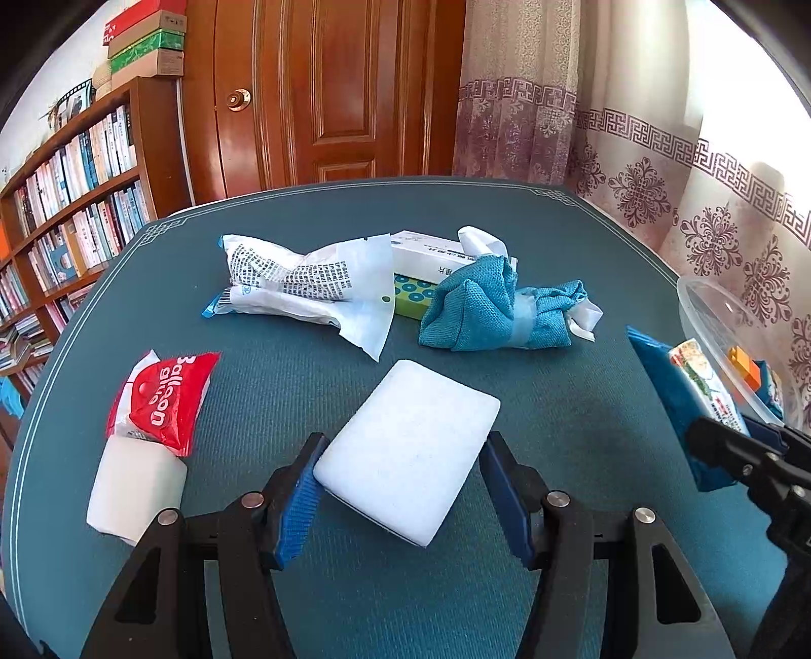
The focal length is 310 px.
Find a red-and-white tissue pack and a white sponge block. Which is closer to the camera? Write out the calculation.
Red-and-white tissue pack: at (158, 403), depth ~ 12.1 cm
White sponge block: at (401, 461), depth ~ 9.7 cm
Comparison: 9.7 < 12.1
Closer to the camera: white sponge block
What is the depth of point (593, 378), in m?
0.181
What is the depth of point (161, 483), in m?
0.099
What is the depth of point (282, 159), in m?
0.741
